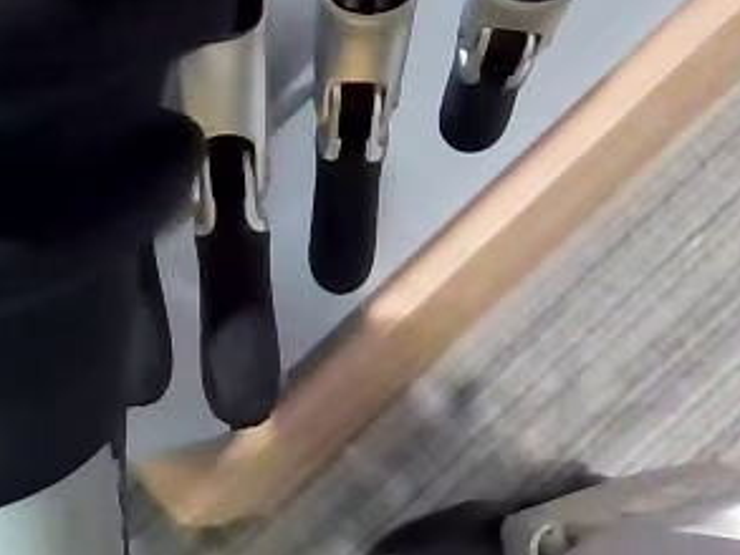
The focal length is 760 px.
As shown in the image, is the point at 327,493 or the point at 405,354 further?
the point at 327,493

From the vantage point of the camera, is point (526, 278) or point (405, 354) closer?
point (405, 354)

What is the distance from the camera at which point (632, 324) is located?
58.9 centimetres

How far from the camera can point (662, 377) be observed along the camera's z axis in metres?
0.580

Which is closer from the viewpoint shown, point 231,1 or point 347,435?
point 231,1

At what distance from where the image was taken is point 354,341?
436 mm

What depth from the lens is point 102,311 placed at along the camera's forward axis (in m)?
0.059

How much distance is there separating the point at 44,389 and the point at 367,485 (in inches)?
21.85

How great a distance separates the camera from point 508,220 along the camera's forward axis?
1.441 ft

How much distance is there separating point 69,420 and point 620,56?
42.8 cm

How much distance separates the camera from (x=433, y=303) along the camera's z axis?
461mm

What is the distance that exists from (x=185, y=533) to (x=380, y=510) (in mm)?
161

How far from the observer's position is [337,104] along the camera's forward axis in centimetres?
15.0

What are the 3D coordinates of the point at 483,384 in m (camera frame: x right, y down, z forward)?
(0.083, 0.081, 0.594)

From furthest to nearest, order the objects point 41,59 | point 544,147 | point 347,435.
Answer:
point 347,435 > point 544,147 > point 41,59

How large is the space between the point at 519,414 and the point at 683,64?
0.260 meters

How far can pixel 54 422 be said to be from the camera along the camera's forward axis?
59mm

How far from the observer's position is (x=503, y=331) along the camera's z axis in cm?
60.0

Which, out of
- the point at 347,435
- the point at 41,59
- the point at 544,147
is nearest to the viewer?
the point at 41,59

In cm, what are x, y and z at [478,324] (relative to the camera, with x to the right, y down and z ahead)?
(8.0, 3.6, 60.3)

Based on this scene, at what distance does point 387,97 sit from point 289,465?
392 mm

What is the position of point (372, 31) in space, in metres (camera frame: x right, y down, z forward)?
(0.000, -0.041, 0.135)
